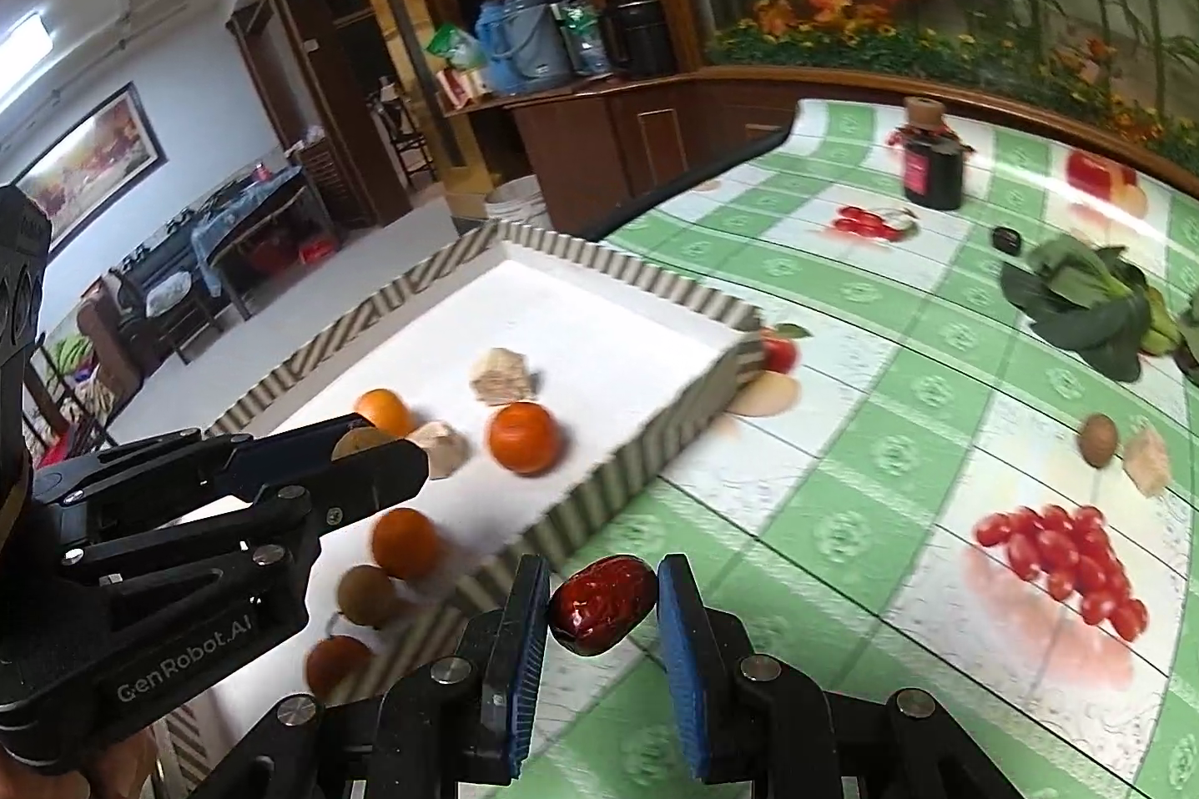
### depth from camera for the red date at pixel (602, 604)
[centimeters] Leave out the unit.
11.1

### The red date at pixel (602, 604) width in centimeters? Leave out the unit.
1.9

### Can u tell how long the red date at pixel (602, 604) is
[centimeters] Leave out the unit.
2.8

